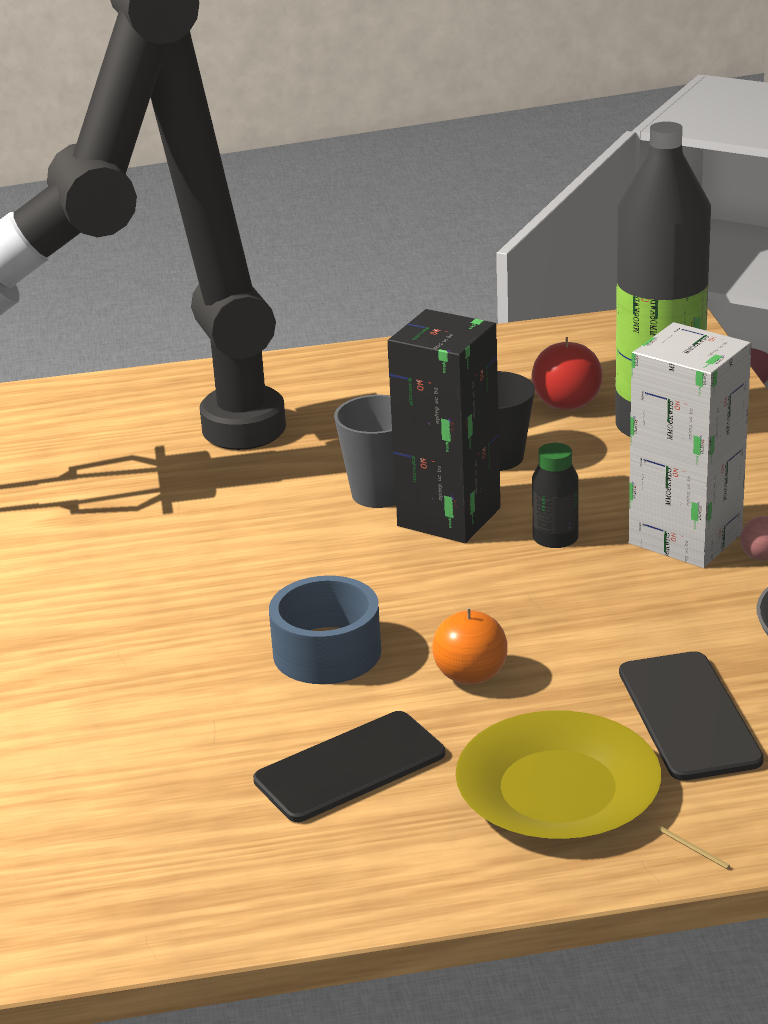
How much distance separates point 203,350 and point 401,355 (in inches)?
99.50

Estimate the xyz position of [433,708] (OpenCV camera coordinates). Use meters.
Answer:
(0.040, 0.160, 1.633)

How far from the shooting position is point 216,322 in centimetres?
194.5

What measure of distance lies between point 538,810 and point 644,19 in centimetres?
424.4

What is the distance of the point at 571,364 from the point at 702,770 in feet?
1.96

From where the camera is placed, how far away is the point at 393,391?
180.4cm

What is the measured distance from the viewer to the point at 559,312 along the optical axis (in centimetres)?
262.2

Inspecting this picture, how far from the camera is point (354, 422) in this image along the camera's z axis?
1921mm

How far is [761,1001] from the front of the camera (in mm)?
2568

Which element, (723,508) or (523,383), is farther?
(523,383)

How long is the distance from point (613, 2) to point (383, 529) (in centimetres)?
380.3

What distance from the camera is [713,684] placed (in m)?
1.63

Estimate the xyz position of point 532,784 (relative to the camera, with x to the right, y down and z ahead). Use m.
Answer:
(0.113, 0.208, 1.537)

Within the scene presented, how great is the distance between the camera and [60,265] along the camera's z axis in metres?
4.69

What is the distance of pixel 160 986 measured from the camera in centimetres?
138.1

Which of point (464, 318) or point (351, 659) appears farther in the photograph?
point (464, 318)

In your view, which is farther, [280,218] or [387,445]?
[280,218]

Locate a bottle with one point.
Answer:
(659,255)
